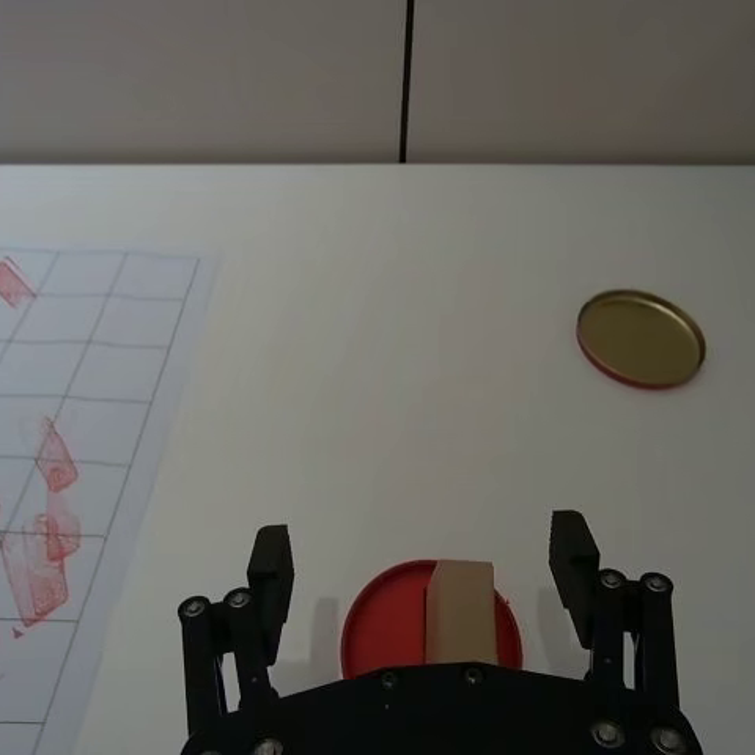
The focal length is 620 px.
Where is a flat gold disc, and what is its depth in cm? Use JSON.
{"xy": [640, 337], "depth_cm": 33.1}
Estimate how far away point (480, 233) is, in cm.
37.1
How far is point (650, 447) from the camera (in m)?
0.299
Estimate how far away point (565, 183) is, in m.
0.408
